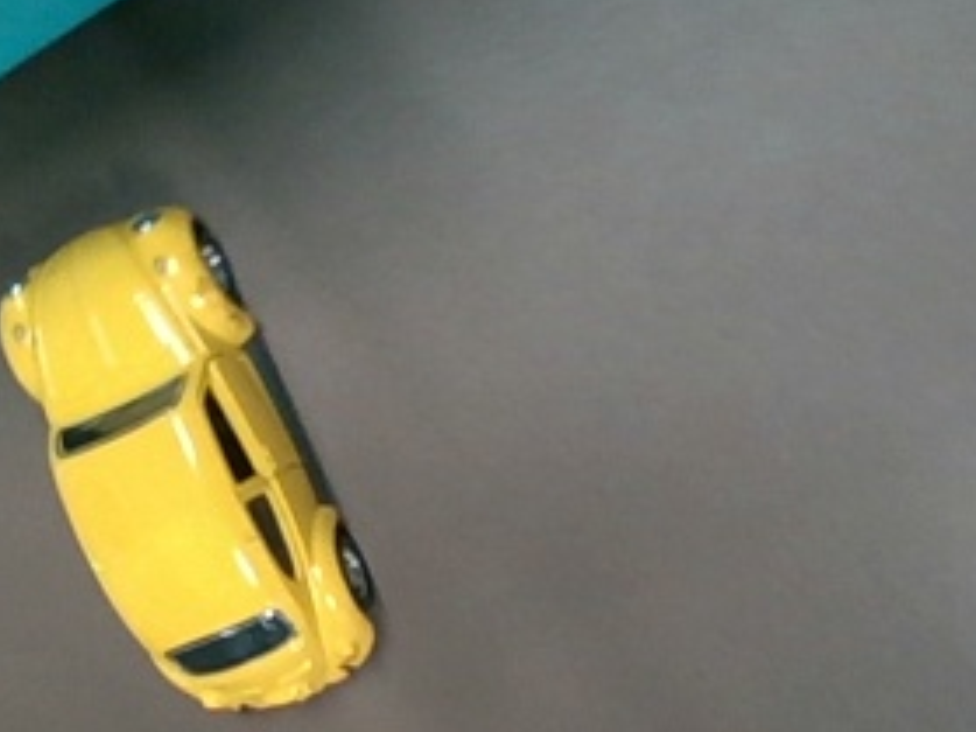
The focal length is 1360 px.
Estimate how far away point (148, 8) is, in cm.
27.6
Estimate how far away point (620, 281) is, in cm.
27.3
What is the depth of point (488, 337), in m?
0.280
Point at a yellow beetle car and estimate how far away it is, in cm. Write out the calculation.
Location: (190, 467)
Opposite edges: (77, 236), (289, 701)
Size in pixels = sqrt((289 - 77)^2 + (701 - 236)^2) = 511 px
Physical size ≈ 10.3 cm
Distance from the camera = focal length * physical size / size in pixels = 1360 * 10.3 / 511 = 27.4 cm
